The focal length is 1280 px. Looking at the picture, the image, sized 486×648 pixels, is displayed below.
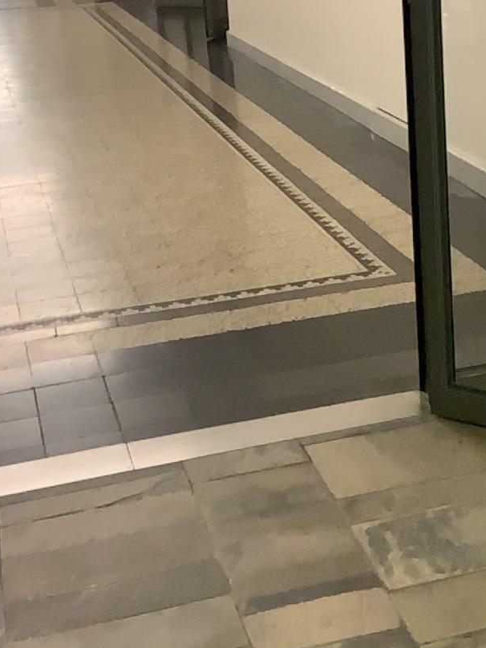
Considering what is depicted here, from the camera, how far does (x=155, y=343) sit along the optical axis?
13.5ft

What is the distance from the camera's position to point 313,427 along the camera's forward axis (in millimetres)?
3425

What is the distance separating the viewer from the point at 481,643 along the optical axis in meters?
2.48

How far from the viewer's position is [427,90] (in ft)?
10.2

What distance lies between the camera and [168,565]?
9.31 ft

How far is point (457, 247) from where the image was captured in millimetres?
3636

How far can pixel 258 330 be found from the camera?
413cm

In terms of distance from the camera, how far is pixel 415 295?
3310mm
